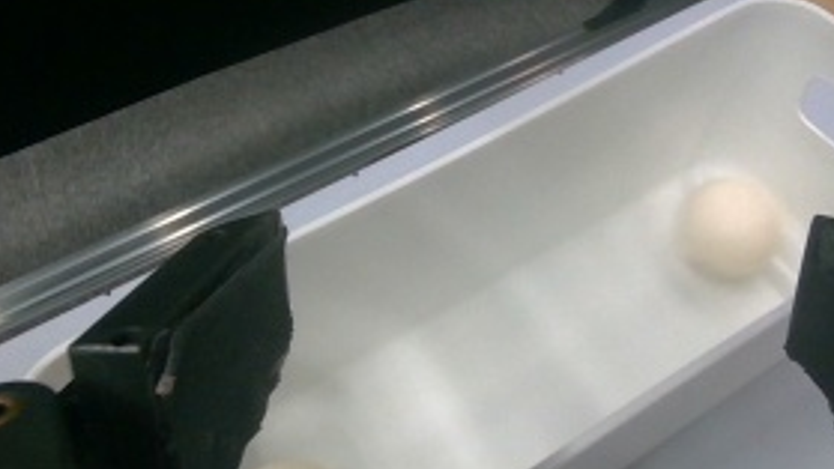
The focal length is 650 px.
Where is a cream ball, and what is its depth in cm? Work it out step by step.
Position in the image: (733, 210)
Edges: (683, 218), (777, 237)
Span in the image = √((777 − 683)² + (237 − 218)²) = 96 px
Physical span ≈ 3.9 cm
Distance from the camera = focal length × physical span / span in the image = 650 × 3.9 / 96 = 26.4 cm
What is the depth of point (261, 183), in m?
1.193
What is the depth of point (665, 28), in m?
0.366
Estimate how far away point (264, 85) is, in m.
1.344
